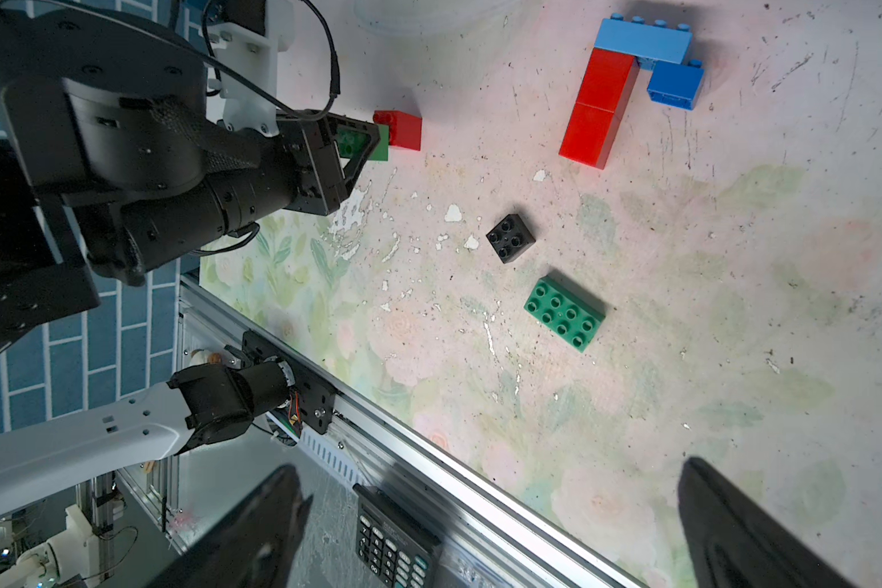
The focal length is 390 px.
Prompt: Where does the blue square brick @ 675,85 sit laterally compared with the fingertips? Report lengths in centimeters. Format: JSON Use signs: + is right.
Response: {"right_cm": 13.4}

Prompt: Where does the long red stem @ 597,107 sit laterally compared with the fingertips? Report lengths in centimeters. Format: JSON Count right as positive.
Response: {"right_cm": 8.7}

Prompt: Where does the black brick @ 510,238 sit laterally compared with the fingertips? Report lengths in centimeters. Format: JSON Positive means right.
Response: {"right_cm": 2.5}

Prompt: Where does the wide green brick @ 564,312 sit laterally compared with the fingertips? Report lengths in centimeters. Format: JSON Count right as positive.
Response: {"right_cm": 7.1}

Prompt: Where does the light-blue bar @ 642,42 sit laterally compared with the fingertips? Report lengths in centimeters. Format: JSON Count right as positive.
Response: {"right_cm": 11.3}

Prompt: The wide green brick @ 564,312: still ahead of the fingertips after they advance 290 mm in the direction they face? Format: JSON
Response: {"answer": false}

